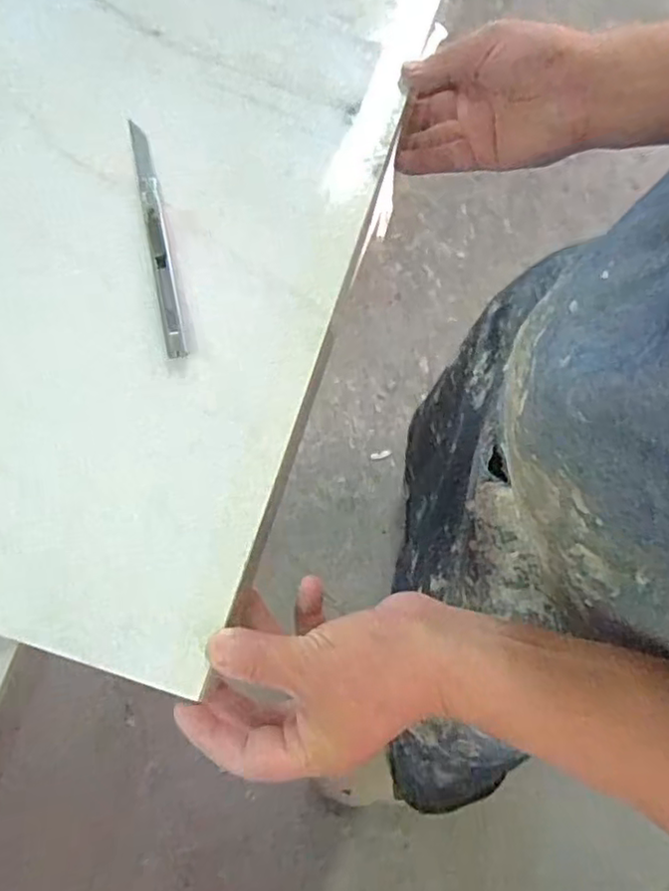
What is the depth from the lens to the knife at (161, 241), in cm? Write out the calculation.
Edges: (137, 125), (179, 357)
Actual size across the view ≈ 14.8 cm
Size in pixels = √((179 - 137)² + (357 - 125)²) = 236 px
Focal length ≈ 650 px
Depth = focal length × actual size / size in pixels = 650 × 14.8 / 236 = 40.8 cm
